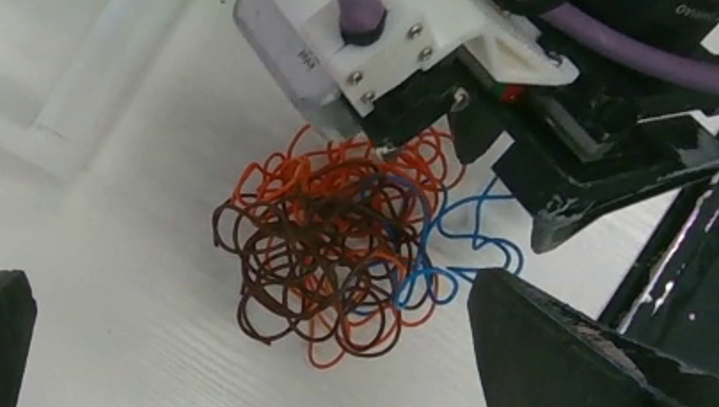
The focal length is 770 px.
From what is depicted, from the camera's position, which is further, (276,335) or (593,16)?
(276,335)

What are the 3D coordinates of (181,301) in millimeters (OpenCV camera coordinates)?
(-83, 45, 348)

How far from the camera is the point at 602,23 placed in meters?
0.212

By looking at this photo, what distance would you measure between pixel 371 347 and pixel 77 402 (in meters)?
0.138

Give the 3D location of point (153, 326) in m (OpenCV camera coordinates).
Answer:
(-0.096, 0.057, 0.346)

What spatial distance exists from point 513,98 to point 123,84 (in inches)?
7.32

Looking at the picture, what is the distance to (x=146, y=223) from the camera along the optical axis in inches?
13.69

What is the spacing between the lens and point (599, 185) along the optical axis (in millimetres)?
209

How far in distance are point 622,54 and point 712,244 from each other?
19.4 centimetres

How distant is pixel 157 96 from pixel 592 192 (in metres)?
0.215

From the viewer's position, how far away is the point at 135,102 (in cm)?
35.0

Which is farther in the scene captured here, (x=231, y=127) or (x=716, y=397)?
(x=231, y=127)

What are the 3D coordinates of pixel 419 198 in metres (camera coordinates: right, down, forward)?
(0.025, -0.002, 0.342)

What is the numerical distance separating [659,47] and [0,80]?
11.06 inches

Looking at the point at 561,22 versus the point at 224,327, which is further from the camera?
the point at 224,327

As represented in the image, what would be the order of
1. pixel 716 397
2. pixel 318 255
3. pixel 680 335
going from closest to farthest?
pixel 716 397
pixel 318 255
pixel 680 335

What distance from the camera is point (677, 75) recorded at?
20.8 centimetres

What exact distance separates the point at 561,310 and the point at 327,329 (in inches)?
9.42

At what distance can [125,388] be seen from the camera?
0.343m

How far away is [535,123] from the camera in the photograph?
0.684 ft

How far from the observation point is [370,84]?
0.555 feet

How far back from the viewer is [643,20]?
20.9 centimetres

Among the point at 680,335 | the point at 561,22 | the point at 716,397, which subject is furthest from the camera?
the point at 680,335
